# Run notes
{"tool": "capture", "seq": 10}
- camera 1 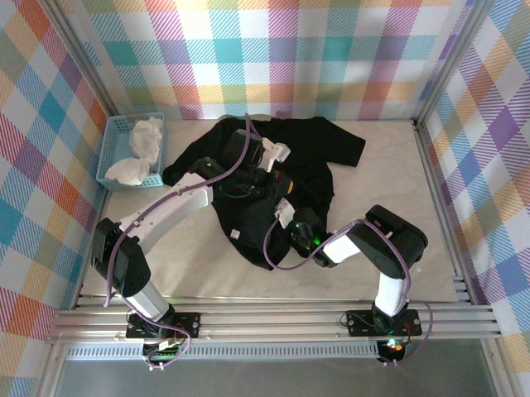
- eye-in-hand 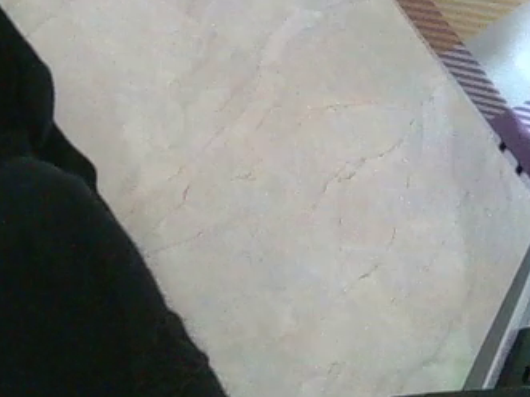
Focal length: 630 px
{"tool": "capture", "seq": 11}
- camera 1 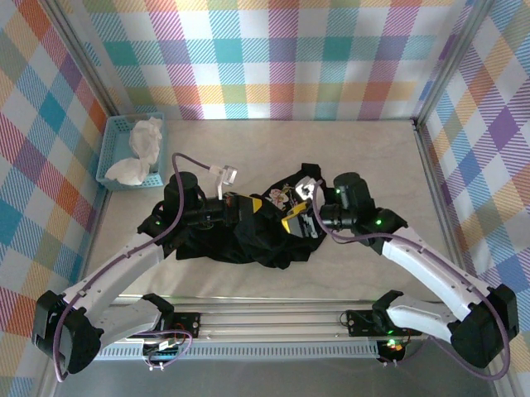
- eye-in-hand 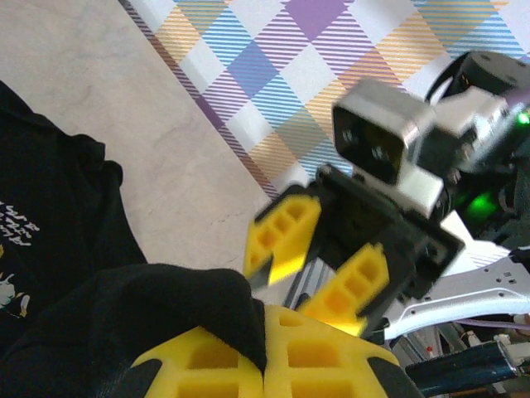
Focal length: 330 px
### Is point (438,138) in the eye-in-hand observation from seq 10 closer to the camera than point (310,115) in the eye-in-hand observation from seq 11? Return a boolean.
true

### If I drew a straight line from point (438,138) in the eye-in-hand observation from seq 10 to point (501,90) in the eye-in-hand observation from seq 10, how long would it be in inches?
6.1 inches

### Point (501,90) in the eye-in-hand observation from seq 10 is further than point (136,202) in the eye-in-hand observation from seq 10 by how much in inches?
11.8 inches

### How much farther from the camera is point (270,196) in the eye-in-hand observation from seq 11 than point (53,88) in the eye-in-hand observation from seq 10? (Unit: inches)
18.3 inches

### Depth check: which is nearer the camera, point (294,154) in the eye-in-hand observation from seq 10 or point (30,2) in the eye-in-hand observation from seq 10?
point (30,2) in the eye-in-hand observation from seq 10

